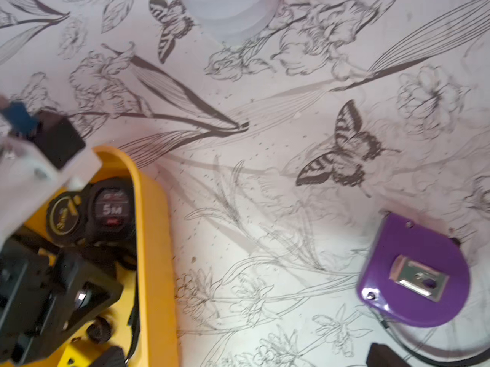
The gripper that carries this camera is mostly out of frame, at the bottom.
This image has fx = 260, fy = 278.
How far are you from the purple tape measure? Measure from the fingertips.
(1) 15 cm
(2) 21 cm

(1) 15 cm

